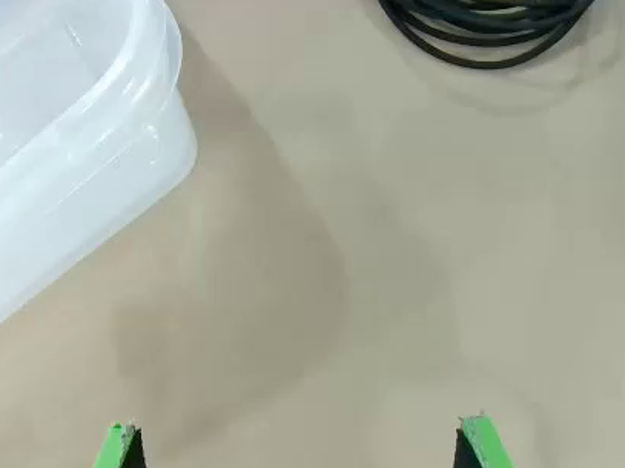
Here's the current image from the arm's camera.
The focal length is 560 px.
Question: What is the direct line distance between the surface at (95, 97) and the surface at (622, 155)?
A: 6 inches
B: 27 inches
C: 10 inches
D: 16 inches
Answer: C

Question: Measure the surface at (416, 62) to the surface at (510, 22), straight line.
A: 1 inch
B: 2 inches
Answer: B

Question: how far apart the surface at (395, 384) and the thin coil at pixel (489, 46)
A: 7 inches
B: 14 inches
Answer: A

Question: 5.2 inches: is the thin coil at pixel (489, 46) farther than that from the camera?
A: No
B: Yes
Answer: B

